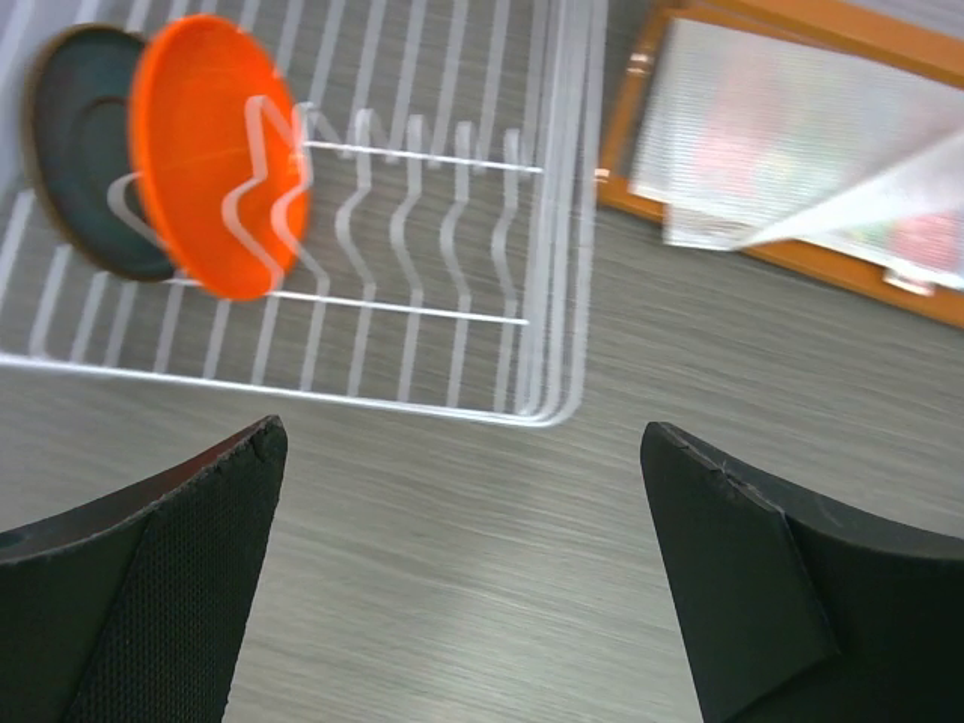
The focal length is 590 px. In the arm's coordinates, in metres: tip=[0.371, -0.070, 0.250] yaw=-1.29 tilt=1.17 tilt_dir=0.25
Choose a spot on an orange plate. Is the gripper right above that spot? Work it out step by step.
Orange plate: pixel (202, 68)
Spot straight below the gripper: (445, 500)
Offset right in the picture ≈ -0.137 m
Offset up in the picture ≈ 0.218 m
Picture right, in the arm's axes = (cos(yaw), sin(yaw)) = (cos(-1.29), sin(-1.29)) = (0.277, -0.961)
Picture up, in the arm's axes = (-sin(yaw), cos(yaw)) = (0.961, 0.277)
Move = offset right * picture right + offset up * picture up = -0.137 * (0.277, -0.961) + 0.218 * (0.961, 0.277) = (0.172, 0.192) m
New position = tip + move = (0.371, -0.070) + (0.172, 0.192) = (0.543, 0.122) m
Length of the move = sqrt(0.172^2 + 0.192^2) = 0.258 m
Lined up (within 0.02 m)? 0.258 >= 0.02, so no
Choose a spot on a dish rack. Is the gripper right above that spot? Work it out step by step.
Dish rack: pixel (433, 297)
Spot straight below the gripper: (445, 500)
Offset right in the picture ≈ -0.011 m
Offset up in the picture ≈ 0.133 m
Picture right, in the arm's axes = (cos(yaw), sin(yaw)) = (cos(-1.29), sin(-1.29)) = (0.277, -0.961)
Picture up, in the arm's axes = (-sin(yaw), cos(yaw)) = (0.961, 0.277)
Move = offset right * picture right + offset up * picture up = -0.011 * (0.277, -0.961) + 0.133 * (0.961, 0.277) = (0.125, 0.047) m
New position = tip + move = (0.371, -0.070) + (0.125, 0.047) = (0.496, -0.023) m
Length of the move = sqrt(0.125^2 + 0.047^2) = 0.134 m
Lined up (within 0.02 m)? 0.134 >= 0.02, so no
